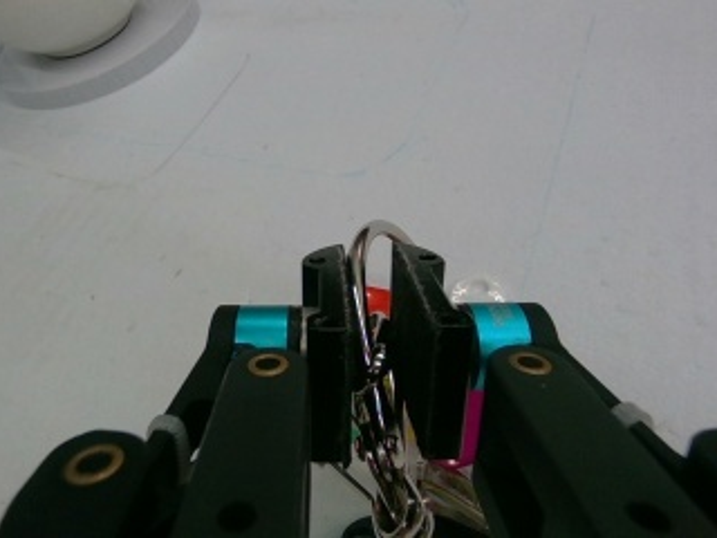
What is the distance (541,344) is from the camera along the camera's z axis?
8.0cm

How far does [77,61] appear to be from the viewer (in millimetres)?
337

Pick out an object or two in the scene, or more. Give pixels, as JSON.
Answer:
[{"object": "silver carabiner clip", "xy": [370, 254]}]

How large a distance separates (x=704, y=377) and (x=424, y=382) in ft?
0.437

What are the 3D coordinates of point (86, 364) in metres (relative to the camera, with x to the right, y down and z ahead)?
(-0.120, 0.042, 0.204)

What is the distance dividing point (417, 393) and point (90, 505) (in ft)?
0.180

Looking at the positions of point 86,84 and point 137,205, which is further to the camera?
point 86,84

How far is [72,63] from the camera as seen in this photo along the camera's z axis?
13.20 inches

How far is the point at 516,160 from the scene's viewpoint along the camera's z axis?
23.4cm

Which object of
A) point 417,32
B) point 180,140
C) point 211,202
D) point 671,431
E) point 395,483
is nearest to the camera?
point 395,483

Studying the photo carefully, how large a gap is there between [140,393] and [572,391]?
176 mm

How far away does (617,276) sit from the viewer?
193 mm

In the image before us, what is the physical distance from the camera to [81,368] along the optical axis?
203mm

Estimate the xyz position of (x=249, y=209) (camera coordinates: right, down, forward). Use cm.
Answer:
(-5.5, -3.0, 24.2)

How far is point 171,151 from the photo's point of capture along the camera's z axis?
279 millimetres

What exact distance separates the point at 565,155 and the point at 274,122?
0.155 meters

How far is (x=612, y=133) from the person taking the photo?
0.769ft

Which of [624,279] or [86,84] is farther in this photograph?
[86,84]
